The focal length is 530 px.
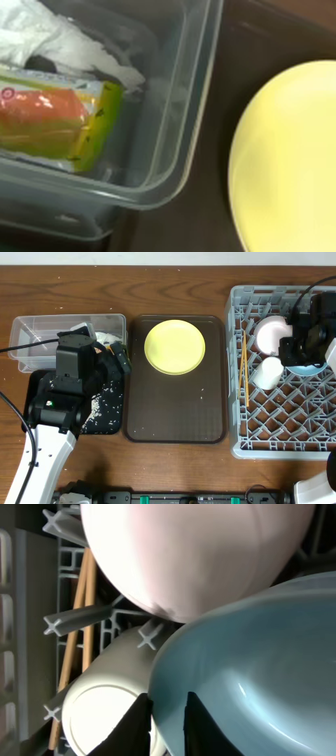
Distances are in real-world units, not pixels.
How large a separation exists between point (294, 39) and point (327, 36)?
0.03 metres

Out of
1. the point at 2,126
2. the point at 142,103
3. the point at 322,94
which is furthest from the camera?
the point at 322,94

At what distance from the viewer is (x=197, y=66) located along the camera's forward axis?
23.1 centimetres

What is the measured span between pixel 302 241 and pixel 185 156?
155mm

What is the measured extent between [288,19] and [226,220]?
15.7 centimetres

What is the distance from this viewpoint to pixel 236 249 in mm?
317

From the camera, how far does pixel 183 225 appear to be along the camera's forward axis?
0.31 metres

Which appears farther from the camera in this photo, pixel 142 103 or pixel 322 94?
pixel 322 94

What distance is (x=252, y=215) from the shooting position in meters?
0.32

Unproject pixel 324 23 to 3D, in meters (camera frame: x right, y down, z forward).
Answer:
(0.121, -0.079, 0.399)

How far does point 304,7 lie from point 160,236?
0.694 feet

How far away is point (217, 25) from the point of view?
238 millimetres

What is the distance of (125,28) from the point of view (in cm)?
33.2

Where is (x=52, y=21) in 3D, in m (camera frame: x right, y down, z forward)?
(-0.061, -0.056, 0.294)

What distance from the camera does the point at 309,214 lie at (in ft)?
1.11

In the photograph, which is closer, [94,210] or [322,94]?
[94,210]

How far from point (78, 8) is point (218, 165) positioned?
12.8 centimetres

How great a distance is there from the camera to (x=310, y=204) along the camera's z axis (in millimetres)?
341

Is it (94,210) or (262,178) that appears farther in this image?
(262,178)

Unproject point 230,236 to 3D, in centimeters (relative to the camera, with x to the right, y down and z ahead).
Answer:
(3.9, 6.8, 31.8)

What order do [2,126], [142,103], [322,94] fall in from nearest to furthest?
[2,126], [142,103], [322,94]

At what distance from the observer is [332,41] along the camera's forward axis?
388 millimetres

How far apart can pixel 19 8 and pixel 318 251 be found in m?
0.23
